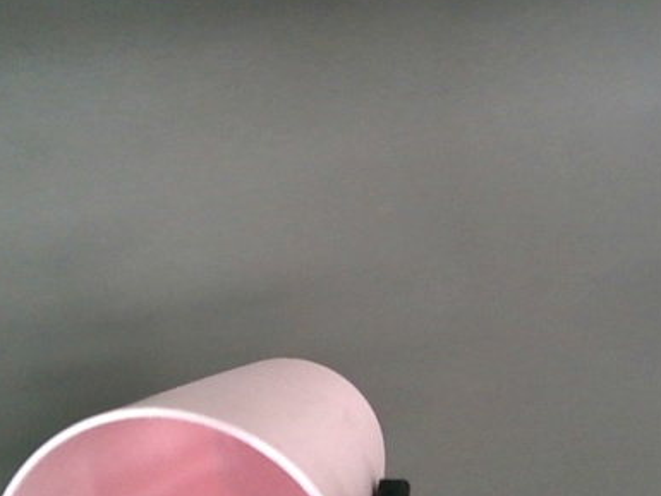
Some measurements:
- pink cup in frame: Yes.
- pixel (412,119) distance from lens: 0.469 metres.
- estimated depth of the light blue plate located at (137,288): No light blue plate in this image.
